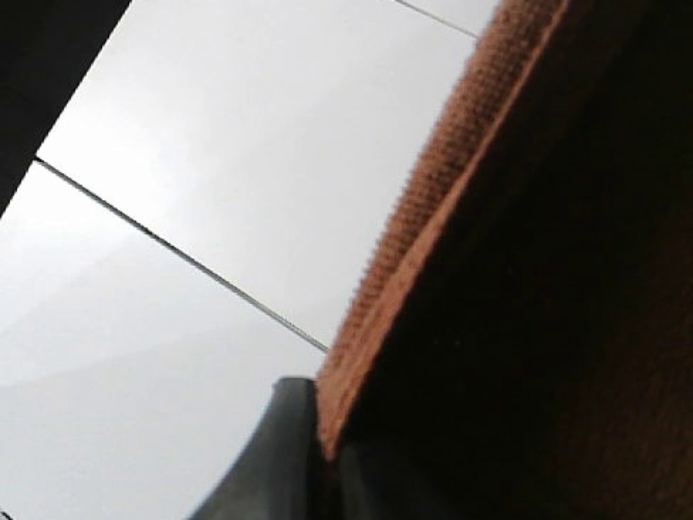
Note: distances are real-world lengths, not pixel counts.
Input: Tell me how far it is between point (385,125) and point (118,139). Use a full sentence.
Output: The 3D distance between point (385,125) and point (118,139) comes to 364 millimeters.
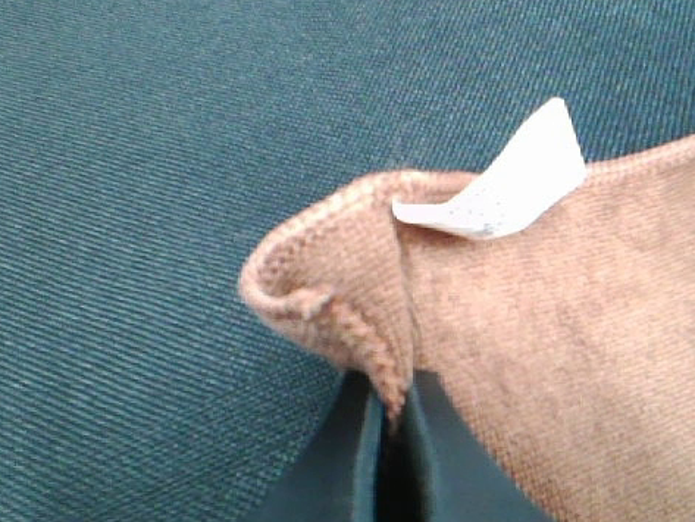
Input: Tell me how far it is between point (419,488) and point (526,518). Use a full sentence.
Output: The 3D distance between point (419,488) and point (526,518) comes to 16 millimeters.
